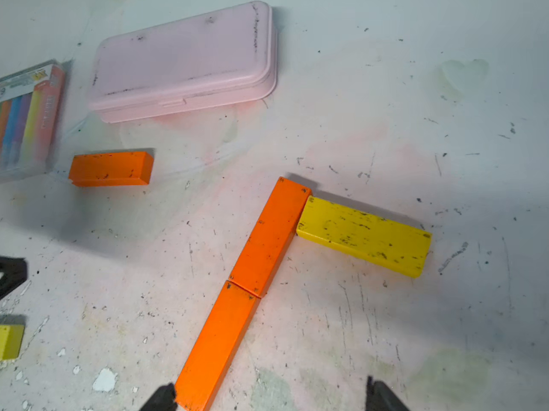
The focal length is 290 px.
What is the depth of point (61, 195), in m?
0.321
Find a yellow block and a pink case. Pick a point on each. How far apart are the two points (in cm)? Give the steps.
Yellow block: at (364, 235), depth: about 20.8 cm
Pink case: at (182, 61), depth: about 27.7 cm
Difference in the image plane: about 21.7 cm
Depth difference = 27.7 - 20.8 = 6.9 cm
Distance = sqrt(difference in the image plane^2 + depth difference^2) = sqrt(21.7^2 + 6.9^2) = 22.8 cm
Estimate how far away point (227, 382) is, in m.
0.219
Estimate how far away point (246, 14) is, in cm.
27.1
